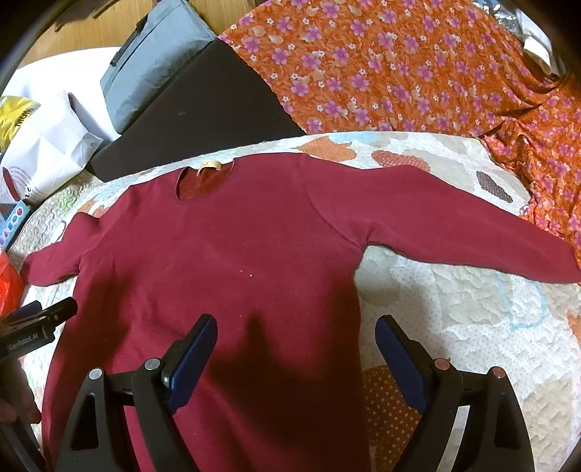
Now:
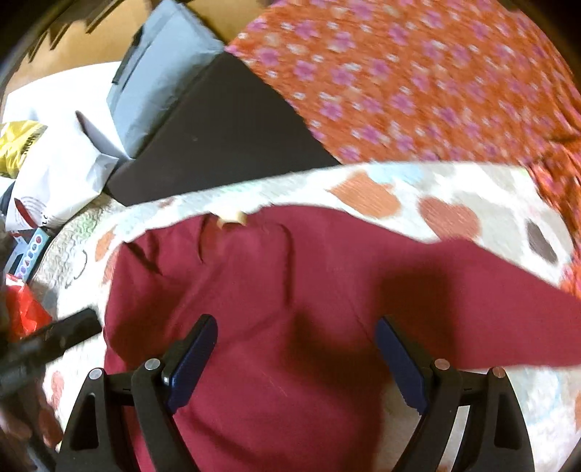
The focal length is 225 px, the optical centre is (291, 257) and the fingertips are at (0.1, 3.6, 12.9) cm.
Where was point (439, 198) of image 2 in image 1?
[392, 151]
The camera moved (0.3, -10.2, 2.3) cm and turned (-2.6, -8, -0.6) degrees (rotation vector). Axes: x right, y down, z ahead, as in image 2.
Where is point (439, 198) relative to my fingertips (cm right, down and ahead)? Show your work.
Same point in image 1: (392, 151)
Lens distortion: too large to triangulate
Depth by eye ≈ 25.4 cm
Right of the camera ≈ 20.4 cm
Down from the camera ≈ -8.2 cm
Offset = (right, down, depth) − fingertips = (20.4, -8.2, 25.4) − (0.1, 3.6, 12.9) = (20.3, -11.8, 12.5) cm
Between the fingers? no
